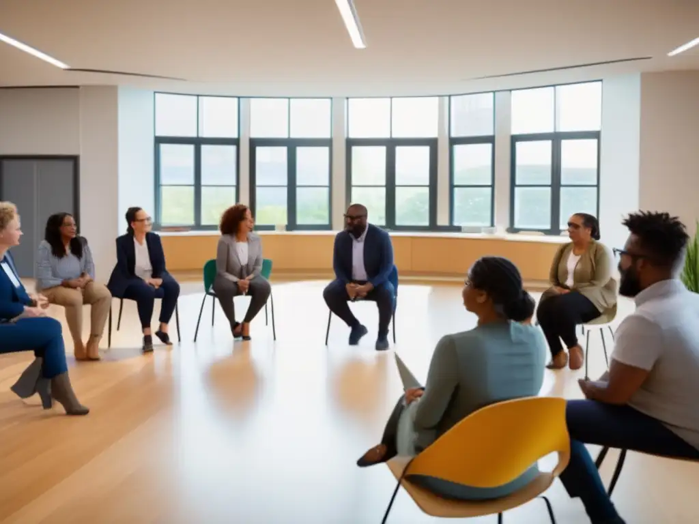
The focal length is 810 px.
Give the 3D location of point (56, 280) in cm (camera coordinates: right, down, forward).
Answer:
(-237, 15, 655)

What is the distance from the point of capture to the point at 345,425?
474cm

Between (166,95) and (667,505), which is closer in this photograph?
(667,505)

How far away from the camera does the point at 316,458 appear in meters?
4.11

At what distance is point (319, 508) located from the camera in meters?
3.43

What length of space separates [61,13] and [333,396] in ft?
15.8

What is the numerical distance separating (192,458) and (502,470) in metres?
2.10

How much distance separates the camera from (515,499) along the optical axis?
258 cm

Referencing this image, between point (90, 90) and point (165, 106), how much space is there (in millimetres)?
1585

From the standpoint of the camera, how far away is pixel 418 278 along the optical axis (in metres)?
13.2

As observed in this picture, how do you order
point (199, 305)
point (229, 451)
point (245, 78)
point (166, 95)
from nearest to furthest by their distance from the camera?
point (229, 451) → point (199, 305) → point (245, 78) → point (166, 95)

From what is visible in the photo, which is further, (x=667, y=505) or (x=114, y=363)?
(x=114, y=363)

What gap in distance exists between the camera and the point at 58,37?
8.84 m

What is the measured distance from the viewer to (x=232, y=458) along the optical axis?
4.09 meters

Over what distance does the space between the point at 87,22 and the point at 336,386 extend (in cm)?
480

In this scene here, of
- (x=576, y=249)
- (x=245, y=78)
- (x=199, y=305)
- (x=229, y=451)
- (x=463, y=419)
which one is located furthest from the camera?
(x=245, y=78)

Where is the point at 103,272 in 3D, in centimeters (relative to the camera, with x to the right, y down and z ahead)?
(-385, 17, 1267)

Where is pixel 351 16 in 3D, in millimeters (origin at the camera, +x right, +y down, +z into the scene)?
(23, -2389, 7883)

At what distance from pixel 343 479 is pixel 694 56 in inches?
314

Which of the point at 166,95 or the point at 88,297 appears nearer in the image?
the point at 88,297

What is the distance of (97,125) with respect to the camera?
12.5m

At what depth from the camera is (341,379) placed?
5.98 meters

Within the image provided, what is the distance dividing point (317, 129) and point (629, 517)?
38.0 feet
